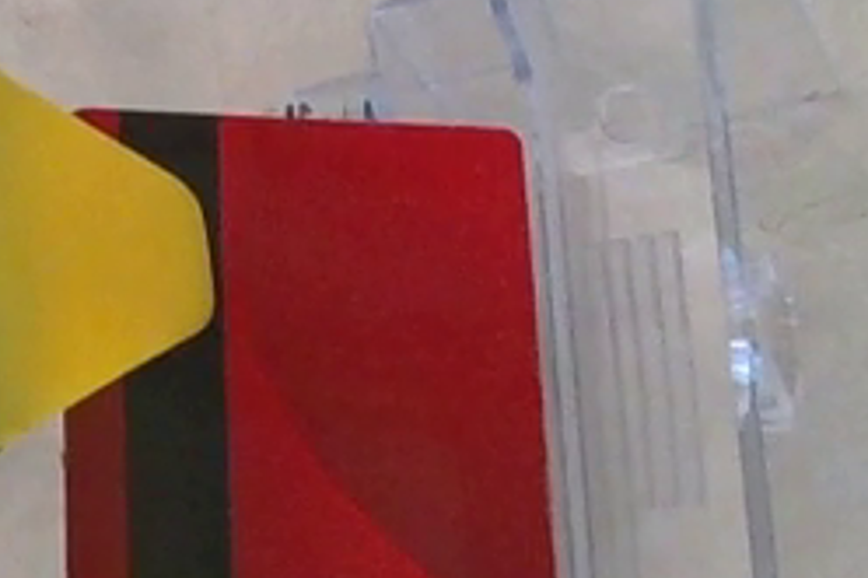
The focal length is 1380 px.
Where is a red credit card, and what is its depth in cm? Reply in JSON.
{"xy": [309, 537], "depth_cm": 14.6}
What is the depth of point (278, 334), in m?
0.149
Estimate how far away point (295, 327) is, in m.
0.150
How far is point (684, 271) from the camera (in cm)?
22.4
